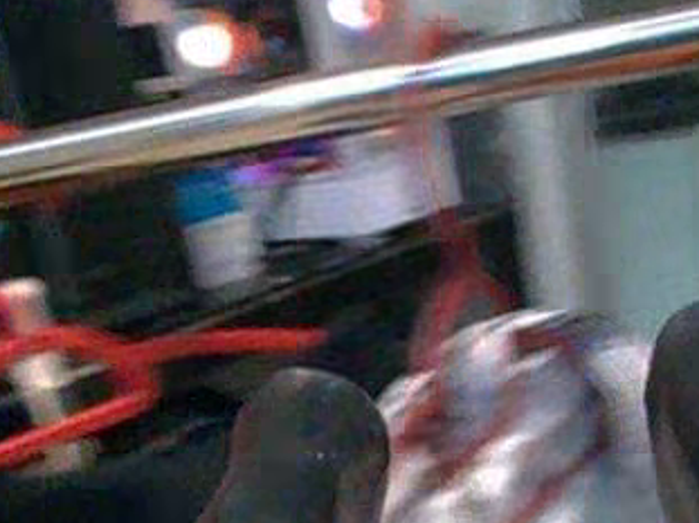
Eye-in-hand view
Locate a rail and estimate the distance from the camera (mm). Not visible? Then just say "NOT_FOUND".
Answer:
column 394, row 90, 311 mm
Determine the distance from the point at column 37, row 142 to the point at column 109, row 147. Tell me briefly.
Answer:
roughly 26 mm
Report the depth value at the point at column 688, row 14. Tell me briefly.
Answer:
291 mm or so.
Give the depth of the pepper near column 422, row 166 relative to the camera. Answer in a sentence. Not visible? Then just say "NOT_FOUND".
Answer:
NOT_FOUND
